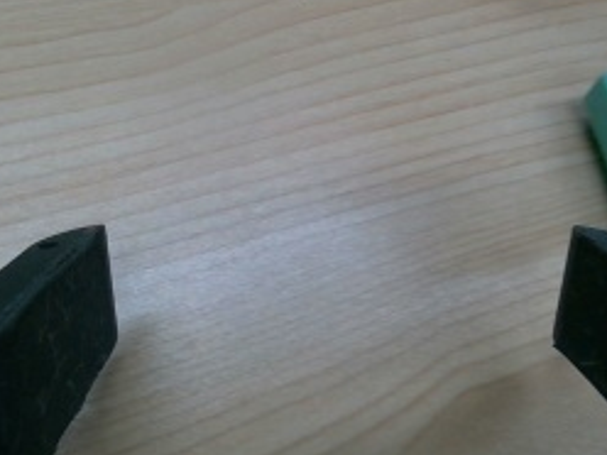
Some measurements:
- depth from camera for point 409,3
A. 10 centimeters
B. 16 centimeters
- B
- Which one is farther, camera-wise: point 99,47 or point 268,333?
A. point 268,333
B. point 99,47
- B
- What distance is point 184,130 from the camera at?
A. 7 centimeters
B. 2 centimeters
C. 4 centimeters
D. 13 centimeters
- D
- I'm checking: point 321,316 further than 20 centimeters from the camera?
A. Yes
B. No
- B
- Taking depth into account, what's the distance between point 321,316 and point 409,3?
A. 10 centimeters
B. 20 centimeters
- A
